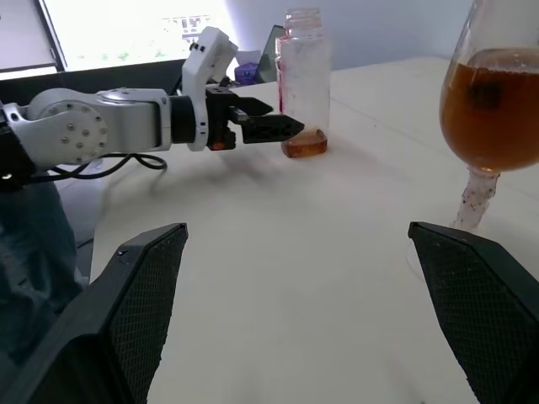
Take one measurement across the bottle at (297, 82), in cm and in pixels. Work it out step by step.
Physical size ~ 5.5 cm
Edges: (277, 84), (330, 81)
Apparent size = sqrt((330 - 277)**2 + (84 - 81)**2) = 53 px
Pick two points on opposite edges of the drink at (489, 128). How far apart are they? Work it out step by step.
Physical size ~ 6.2 cm
Edges: (489, 50), (489, 171)
Apparent size = 171 - 50 = 121 px
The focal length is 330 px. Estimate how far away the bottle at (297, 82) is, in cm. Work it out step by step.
Distance from the camera = focal length * physical size / apparent size = 330 * 5.5 / 53 = 34.2 cm
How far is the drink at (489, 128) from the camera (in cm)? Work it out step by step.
Distance from the camera = focal length * physical size / apparent size = 330 * 6.2 / 121 = 16.9 cm
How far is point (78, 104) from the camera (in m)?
0.274
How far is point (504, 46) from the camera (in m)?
0.153
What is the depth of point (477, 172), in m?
0.191
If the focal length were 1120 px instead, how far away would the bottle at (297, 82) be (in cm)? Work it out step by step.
Distance from the camera = focal length * physical size / apparent size = 1120 * 5.5 / 53 = 116.2 cm
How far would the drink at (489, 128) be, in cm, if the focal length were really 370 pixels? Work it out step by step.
Distance from the camera = focal length * physical size / apparent size = 370 * 6.2 / 121 = 19.0 cm
